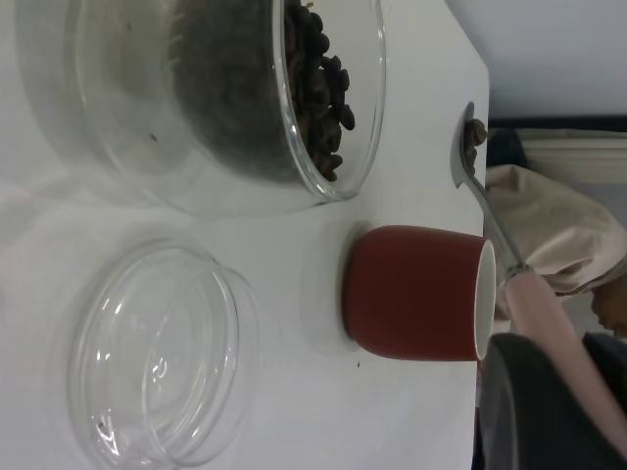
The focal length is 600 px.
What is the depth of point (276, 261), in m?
0.317
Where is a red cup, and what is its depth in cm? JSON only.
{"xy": [421, 284], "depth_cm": 36.5}
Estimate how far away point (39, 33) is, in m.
0.179
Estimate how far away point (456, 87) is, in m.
0.672
